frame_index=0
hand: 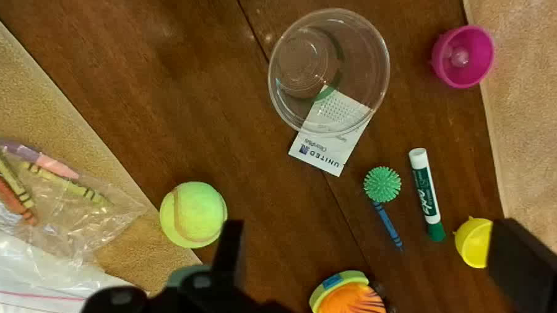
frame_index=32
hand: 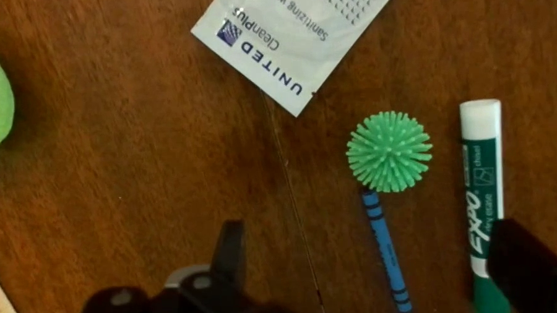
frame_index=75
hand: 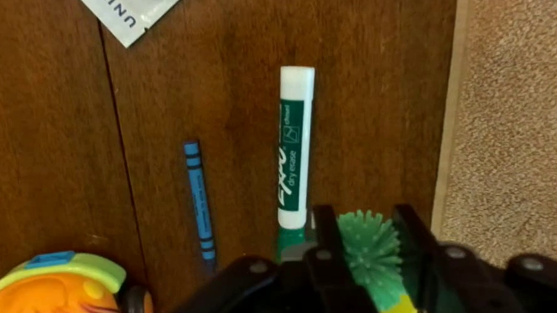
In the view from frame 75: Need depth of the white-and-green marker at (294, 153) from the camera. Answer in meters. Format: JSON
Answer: {"result_m": 0.253}
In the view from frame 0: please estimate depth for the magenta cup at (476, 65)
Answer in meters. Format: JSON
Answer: {"result_m": 0.460}
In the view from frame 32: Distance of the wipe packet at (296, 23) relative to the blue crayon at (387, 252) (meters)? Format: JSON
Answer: {"result_m": 0.124}
